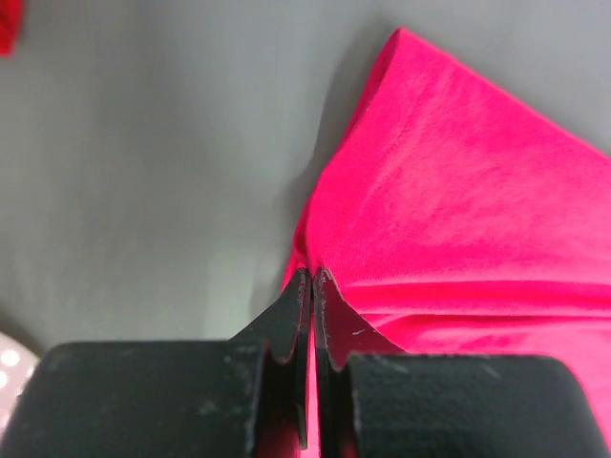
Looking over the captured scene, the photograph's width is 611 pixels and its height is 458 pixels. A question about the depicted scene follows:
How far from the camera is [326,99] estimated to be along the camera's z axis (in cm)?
14.0

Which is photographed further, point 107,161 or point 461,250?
point 461,250

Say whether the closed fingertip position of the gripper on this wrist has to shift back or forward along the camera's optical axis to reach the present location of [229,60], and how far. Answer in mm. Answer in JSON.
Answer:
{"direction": "back", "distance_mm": 22}

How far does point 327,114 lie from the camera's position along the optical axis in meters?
0.142

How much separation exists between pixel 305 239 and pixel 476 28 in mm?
105

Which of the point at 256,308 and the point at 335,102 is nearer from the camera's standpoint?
the point at 335,102

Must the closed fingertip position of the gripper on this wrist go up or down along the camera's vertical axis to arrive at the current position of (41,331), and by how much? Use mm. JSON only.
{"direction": "down", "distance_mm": 24}

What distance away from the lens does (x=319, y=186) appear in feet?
0.490

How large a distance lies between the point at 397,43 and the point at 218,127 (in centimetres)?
7.2

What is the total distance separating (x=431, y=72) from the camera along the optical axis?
13.9 centimetres

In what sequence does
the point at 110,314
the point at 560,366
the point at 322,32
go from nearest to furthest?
the point at 560,366
the point at 322,32
the point at 110,314

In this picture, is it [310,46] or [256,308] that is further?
[256,308]

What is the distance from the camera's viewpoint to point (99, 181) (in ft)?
0.444

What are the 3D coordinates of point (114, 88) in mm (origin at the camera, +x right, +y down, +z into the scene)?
(-66, -47, 124)

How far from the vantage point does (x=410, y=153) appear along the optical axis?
5.83 inches

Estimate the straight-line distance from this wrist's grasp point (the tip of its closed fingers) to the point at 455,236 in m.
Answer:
0.067

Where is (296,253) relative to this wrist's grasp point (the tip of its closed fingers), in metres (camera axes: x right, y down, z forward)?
(-0.007, -0.009, 0.013)

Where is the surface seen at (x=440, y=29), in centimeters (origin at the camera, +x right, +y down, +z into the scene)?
(4.8, -7.5, 13.7)

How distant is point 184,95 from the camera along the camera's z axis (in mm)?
129

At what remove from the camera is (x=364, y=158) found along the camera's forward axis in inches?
5.78

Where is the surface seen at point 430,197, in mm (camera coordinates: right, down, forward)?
(50, -13, 157)

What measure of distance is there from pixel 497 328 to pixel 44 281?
0.207m

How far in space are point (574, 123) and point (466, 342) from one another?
11.4 centimetres

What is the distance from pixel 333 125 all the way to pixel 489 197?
0.250 ft

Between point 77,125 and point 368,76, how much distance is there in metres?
0.104

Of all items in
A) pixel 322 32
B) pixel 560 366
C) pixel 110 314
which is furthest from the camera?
pixel 110 314

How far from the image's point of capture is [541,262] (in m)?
0.177
